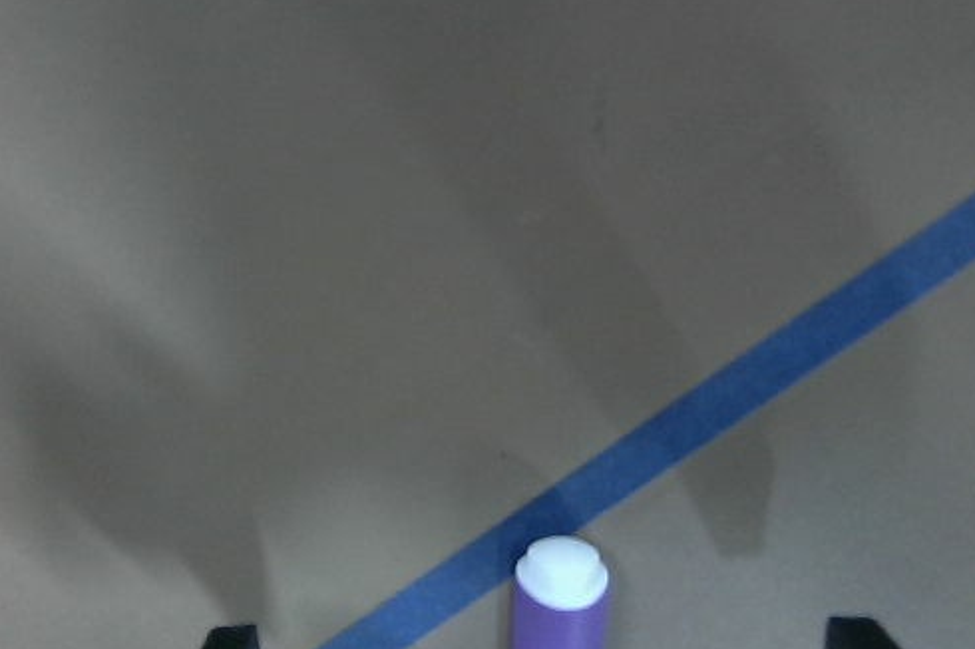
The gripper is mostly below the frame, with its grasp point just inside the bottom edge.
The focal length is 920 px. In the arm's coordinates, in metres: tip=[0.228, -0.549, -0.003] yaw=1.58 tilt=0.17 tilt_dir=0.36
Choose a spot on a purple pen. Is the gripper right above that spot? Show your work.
Purple pen: pixel (564, 580)
Spot straight below the gripper: (536, 641)
Error right in the picture ≈ 0.004 m
Error up in the picture ≈ 0.016 m
Picture right, in the arm's axes = (cos(yaw), sin(yaw)) = (cos(1.58), sin(1.58)) = (-0.009, 1.000)
Picture up, in the arm's axes = (-sin(yaw), cos(yaw)) = (-1.000, -0.009)
Move = error right × picture right + error up × picture up = 0.004 × (-0.009, 1.000) + 0.016 × (-1.000, -0.009) = (-0.016, 0.004) m
Goal = tip + move = (0.228, -0.549) + (-0.016, 0.004) = (0.212, -0.545) m
Length of the move = √((-0.016)² + 0.004²) = 0.016 m
Lined up (within 0.02 m)? 0.016 < 0.02, so yes
